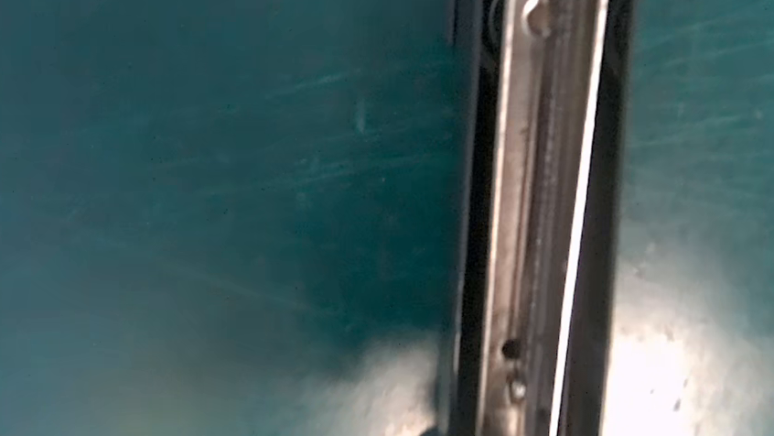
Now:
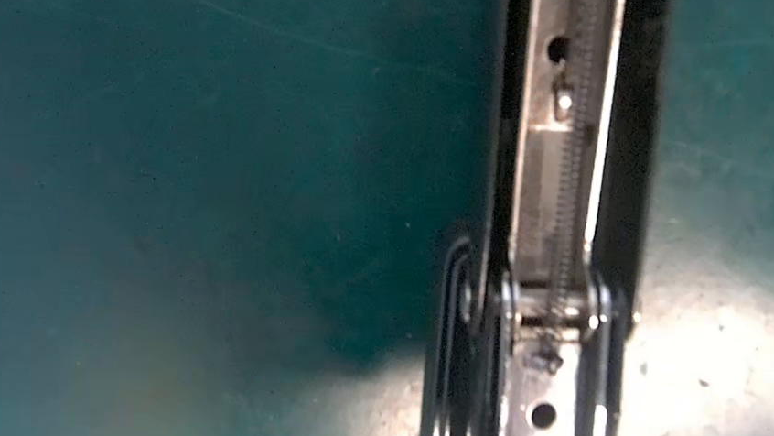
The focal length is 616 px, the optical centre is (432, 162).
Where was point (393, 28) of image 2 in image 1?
[369, 287]
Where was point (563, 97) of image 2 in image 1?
[517, 387]
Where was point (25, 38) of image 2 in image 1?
[31, 298]
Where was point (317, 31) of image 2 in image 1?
[299, 290]
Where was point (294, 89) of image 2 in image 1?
[278, 340]
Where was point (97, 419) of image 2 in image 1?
out of view
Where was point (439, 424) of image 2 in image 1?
out of view
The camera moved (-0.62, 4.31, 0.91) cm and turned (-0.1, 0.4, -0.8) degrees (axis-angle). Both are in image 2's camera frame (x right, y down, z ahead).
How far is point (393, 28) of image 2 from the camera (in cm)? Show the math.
Match in image 1: (369, 287)
Lens distortion: small, but non-square pixels can throw off triangulation
Estimated depth ≈ 10.7 cm
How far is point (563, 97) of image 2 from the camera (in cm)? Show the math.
Match in image 1: (517, 387)
Lens distortion: small, but non-square pixels can throw off triangulation
Estimated depth ≈ 9.4 cm
